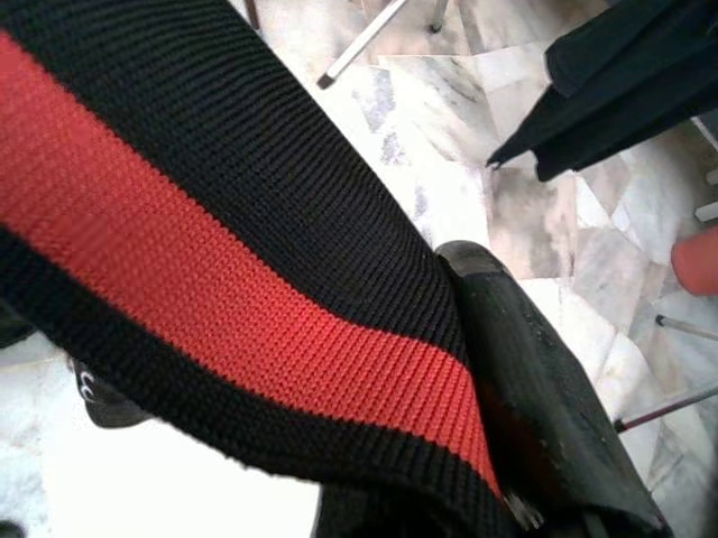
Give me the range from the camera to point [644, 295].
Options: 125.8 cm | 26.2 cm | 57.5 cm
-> 125.8 cm
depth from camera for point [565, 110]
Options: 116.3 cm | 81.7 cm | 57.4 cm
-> 81.7 cm
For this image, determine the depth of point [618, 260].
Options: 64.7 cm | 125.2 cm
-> 125.2 cm
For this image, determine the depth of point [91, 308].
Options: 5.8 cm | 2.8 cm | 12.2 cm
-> 5.8 cm
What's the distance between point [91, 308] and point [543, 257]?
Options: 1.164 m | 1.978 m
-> 1.164 m
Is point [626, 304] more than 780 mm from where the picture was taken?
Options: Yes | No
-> Yes
